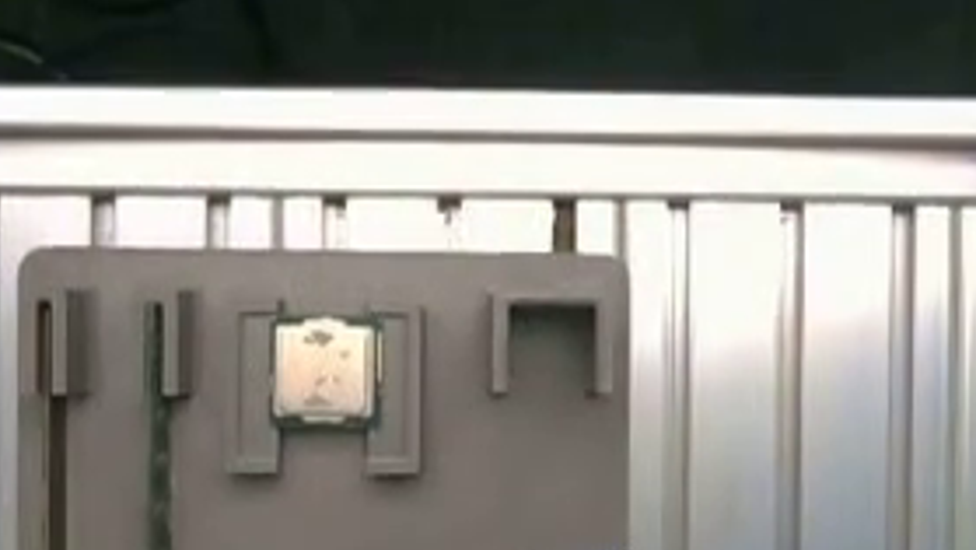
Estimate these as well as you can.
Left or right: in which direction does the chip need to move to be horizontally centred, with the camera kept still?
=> right
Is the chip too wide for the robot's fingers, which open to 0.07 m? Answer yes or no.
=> No
